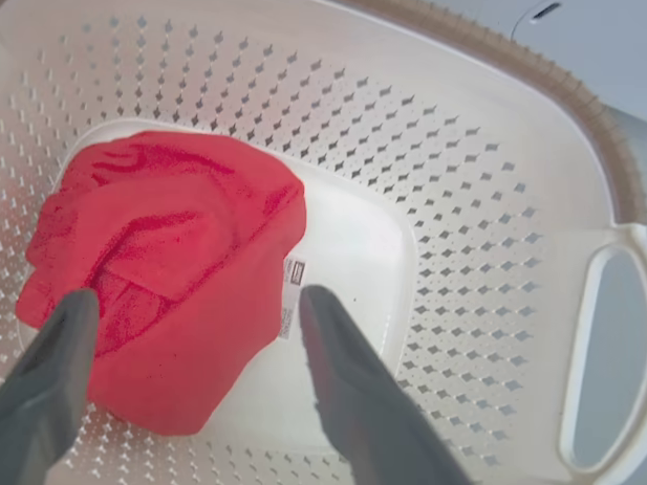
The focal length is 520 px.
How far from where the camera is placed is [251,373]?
339mm

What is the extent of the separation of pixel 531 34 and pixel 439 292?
174 mm

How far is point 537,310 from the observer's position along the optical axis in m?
0.289

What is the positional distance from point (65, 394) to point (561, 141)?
0.256 m

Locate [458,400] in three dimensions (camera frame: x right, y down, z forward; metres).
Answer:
(0.075, 0.091, 0.311)

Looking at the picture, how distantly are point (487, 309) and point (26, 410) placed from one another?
28.2cm

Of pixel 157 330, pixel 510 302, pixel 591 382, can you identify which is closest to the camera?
pixel 157 330

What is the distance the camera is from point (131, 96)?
0.984 feet

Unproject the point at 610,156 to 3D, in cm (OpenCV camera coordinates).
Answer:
(12.6, -3.8, 26.3)

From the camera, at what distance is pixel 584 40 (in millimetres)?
362

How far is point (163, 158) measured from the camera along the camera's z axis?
11.67 inches

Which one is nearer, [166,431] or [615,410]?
[166,431]

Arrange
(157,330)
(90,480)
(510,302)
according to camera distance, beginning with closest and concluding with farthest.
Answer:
(90,480)
(157,330)
(510,302)

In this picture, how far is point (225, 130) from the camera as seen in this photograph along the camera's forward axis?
33.5 centimetres

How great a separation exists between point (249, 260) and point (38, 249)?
12.0cm

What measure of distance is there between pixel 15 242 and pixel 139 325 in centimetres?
8.6

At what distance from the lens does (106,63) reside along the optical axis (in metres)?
0.263

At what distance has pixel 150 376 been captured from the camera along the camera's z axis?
25.3 cm

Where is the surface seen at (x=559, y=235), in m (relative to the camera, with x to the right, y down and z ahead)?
(0.114, -0.003, 0.285)

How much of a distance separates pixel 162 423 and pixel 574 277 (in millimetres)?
219

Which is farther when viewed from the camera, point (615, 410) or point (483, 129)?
point (615, 410)

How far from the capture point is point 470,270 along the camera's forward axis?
33.6cm

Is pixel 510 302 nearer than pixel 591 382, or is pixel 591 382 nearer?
pixel 510 302
